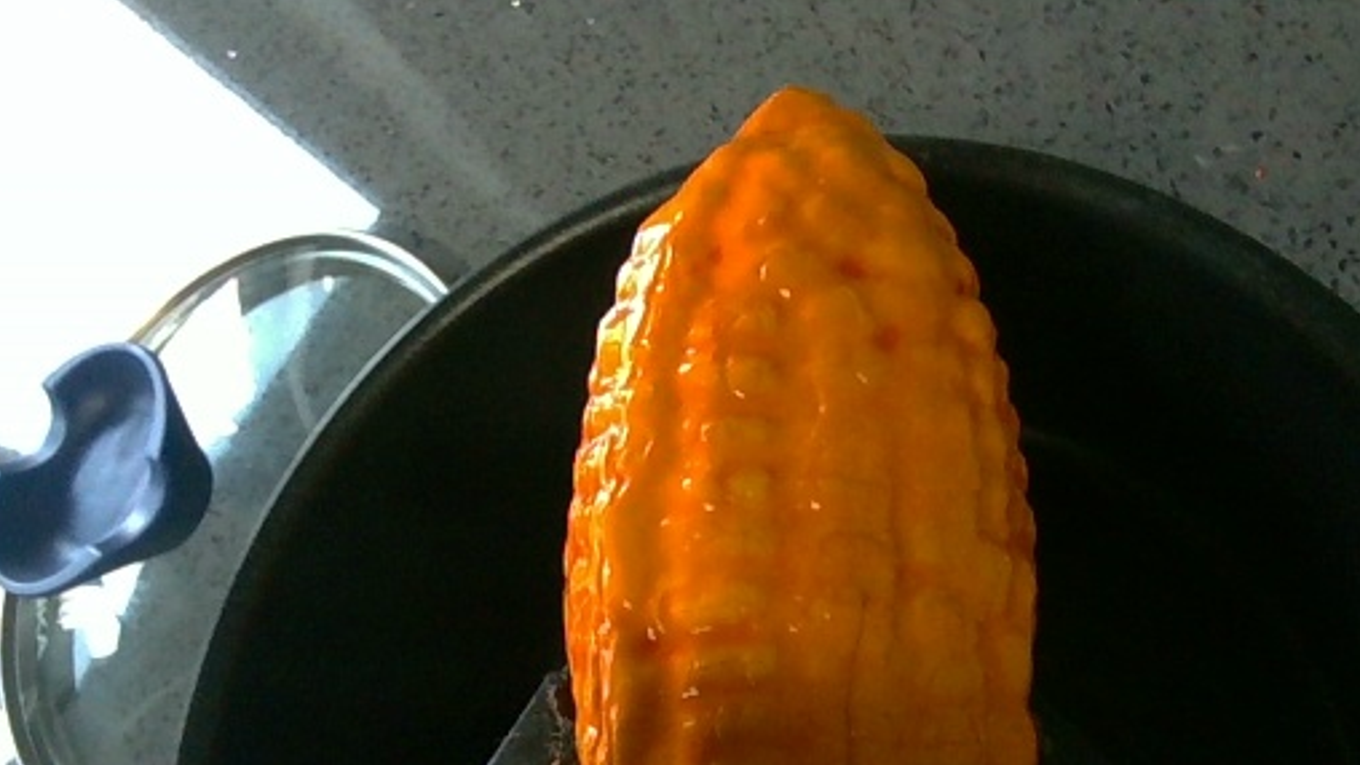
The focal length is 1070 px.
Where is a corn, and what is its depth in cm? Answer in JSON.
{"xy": [799, 560], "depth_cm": 7.6}
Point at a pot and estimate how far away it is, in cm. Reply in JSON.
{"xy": [370, 619], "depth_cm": 18.4}
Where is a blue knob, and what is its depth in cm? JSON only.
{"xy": [113, 488], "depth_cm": 24.9}
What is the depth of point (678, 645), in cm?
7.5
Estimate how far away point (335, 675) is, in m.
0.18
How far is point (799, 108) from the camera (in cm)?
9.7
